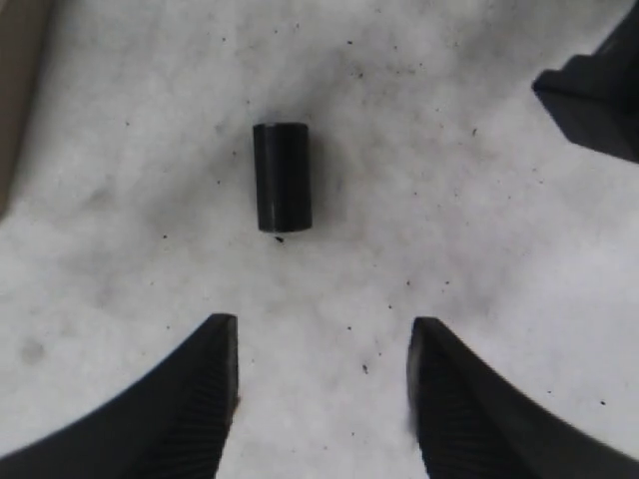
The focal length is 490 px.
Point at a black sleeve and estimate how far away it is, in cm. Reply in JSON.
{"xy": [282, 177], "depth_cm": 14.6}
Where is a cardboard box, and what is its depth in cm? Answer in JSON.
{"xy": [18, 90], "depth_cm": 14.8}
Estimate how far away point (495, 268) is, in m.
0.17
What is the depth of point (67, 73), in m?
0.15
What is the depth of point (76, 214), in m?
0.15
